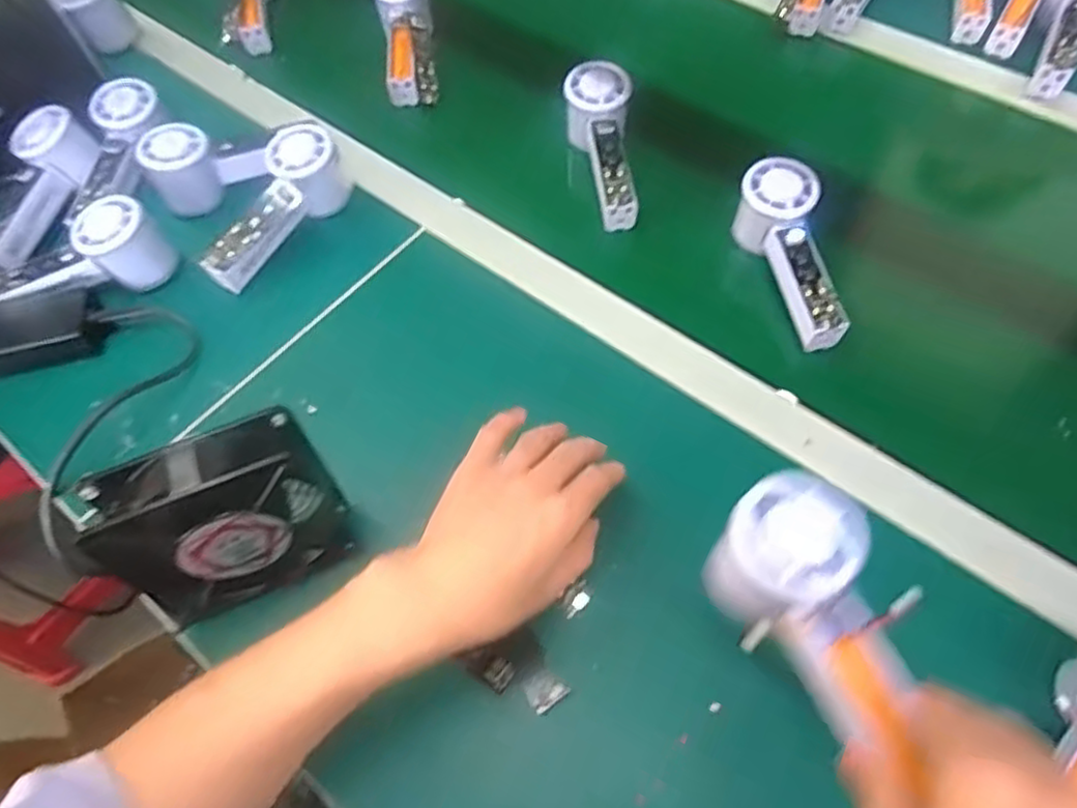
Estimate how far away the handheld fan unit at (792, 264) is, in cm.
53.8
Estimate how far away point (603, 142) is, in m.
0.596
